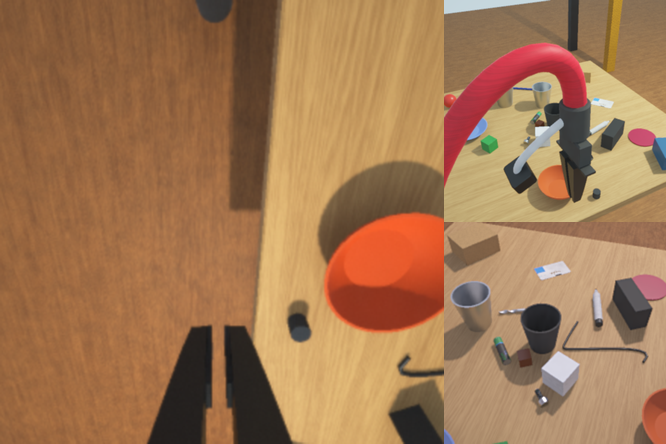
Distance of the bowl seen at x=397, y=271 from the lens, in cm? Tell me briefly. Looks like 30.5 cm.
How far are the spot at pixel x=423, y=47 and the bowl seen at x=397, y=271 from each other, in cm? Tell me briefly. Approximately 19.4 cm.
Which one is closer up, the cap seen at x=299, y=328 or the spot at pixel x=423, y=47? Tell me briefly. The spot at pixel x=423, y=47, I think.
